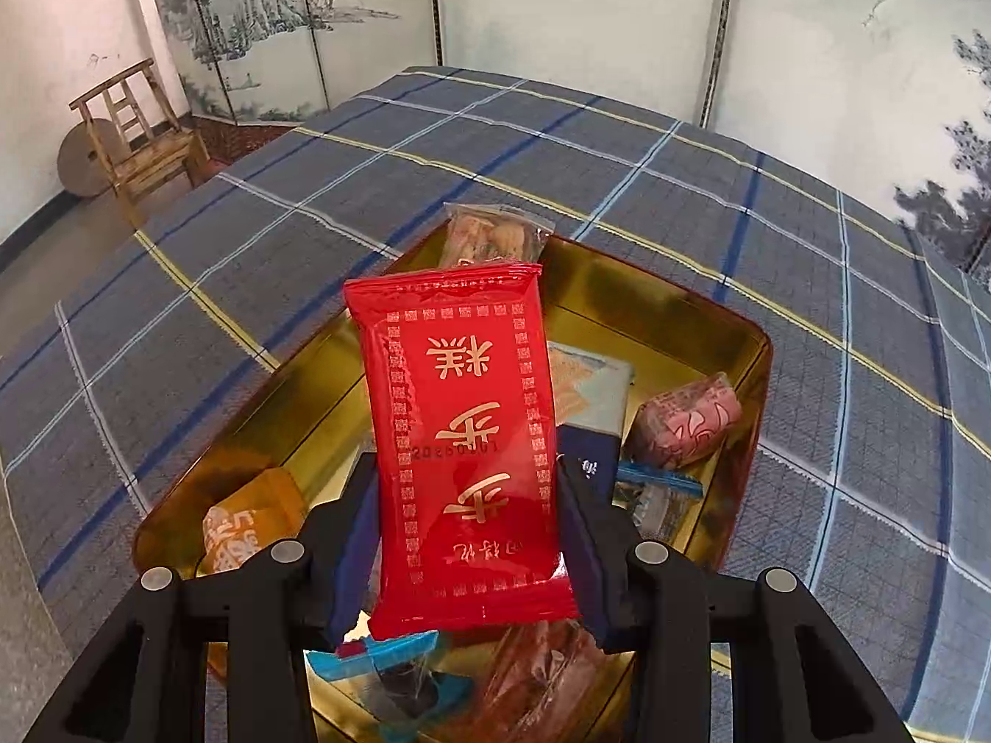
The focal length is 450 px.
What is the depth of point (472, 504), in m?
0.111
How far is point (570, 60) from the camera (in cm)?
61.3
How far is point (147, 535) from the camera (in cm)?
13.0
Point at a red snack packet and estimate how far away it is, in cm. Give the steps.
Pixel: (455, 345)
Edge pixels: (378, 457), (554, 439)
Size in pixels = √((554 - 378)² + (457 - 439)²) = 177 px
True size ≈ 4.7 cm
Distance = focal length × true size / size in pixels = 450 × 4.7 / 177 = 11.9 cm
